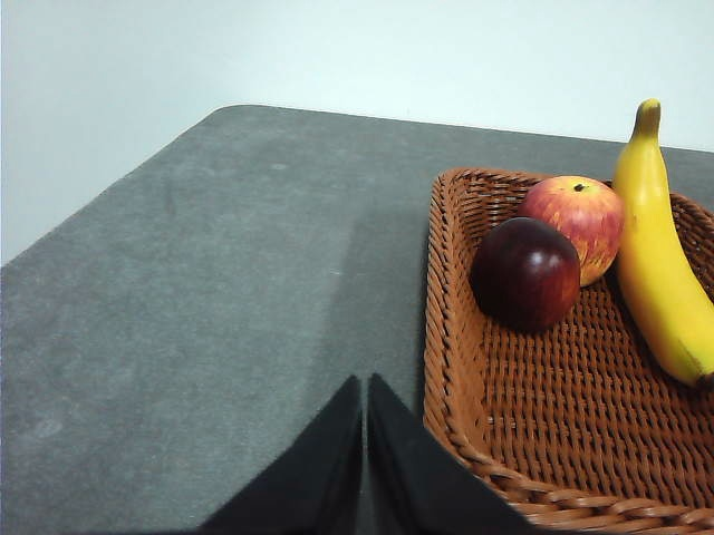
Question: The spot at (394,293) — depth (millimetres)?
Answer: 348 millimetres

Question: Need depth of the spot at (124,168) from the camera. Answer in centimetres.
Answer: 76.8 centimetres

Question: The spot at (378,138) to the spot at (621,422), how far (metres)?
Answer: 0.459 metres

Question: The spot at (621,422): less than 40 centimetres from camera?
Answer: yes

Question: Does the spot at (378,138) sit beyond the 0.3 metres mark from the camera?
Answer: yes

